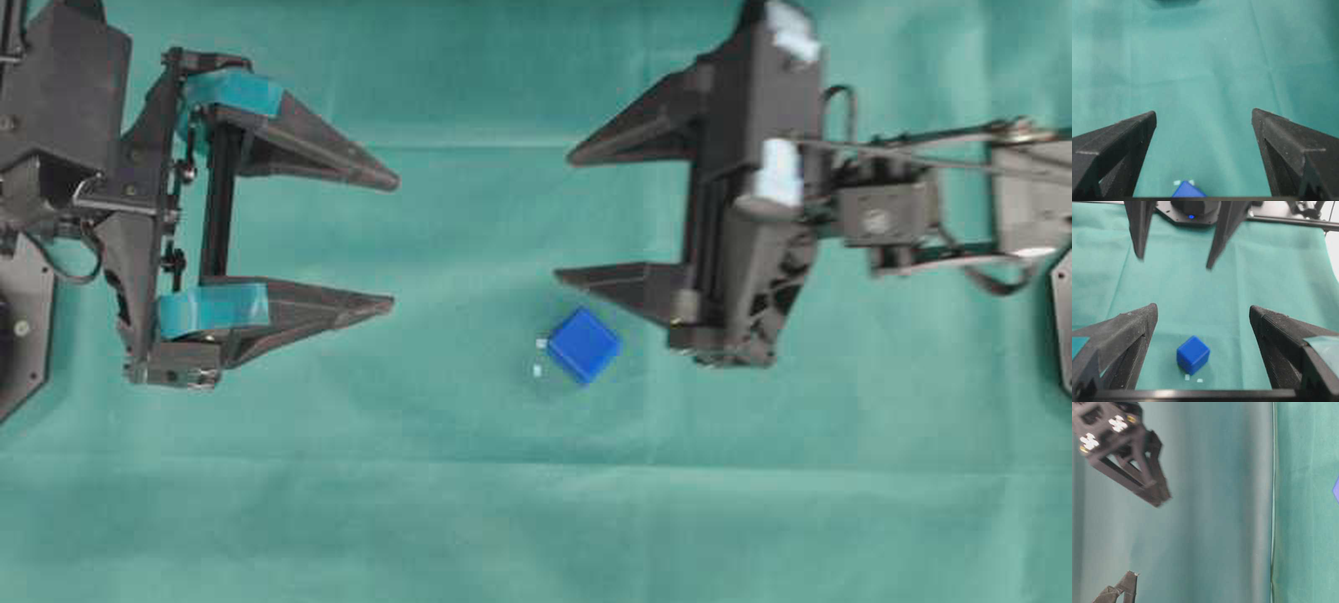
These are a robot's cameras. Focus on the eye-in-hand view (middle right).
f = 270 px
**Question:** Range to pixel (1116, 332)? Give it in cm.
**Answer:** 10.6 cm

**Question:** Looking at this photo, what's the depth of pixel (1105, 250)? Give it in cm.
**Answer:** 56.9 cm

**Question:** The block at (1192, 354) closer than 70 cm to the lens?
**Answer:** yes

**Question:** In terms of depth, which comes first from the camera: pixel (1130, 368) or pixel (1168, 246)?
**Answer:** pixel (1130, 368)

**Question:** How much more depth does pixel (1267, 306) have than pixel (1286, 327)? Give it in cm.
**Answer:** 39.9 cm

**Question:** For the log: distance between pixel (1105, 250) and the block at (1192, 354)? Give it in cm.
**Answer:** 32.3 cm

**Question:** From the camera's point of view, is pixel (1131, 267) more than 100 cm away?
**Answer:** no

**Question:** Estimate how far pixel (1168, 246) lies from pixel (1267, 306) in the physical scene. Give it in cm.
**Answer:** 25.3 cm

